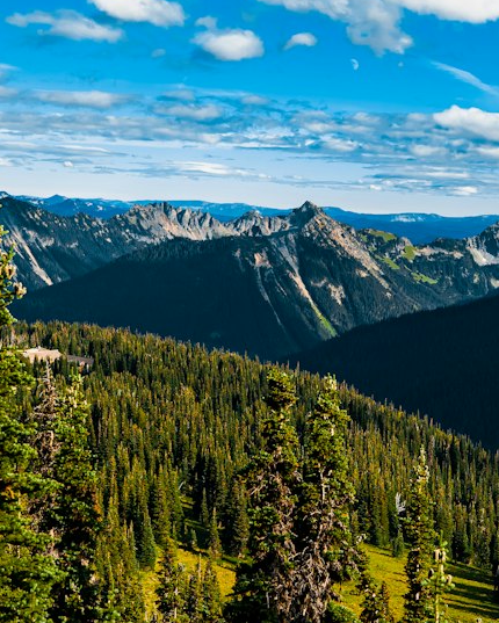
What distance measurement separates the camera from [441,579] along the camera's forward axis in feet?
80.7

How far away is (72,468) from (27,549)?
23.8 ft

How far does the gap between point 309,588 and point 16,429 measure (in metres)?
10.6

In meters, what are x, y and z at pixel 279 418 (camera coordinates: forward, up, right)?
(27.80, -3.69, 1.08)

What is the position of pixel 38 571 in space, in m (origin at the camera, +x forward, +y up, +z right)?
(23.44, -7.31, -5.84)

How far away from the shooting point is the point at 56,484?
24.3m

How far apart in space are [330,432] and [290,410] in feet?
7.90

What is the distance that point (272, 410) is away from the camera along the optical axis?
28.2 m

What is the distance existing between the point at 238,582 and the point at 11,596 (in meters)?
7.96

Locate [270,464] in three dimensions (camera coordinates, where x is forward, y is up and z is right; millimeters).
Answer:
(26962, -5108, 778)

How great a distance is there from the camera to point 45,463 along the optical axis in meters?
32.0

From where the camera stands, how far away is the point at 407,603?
105 ft

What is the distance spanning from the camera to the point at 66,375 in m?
37.2

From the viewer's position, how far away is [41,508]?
30896 mm

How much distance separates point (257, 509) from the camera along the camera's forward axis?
88.5 feet

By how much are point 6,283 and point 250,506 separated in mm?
10610

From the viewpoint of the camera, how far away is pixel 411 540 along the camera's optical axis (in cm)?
3100

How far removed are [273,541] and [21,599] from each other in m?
8.00
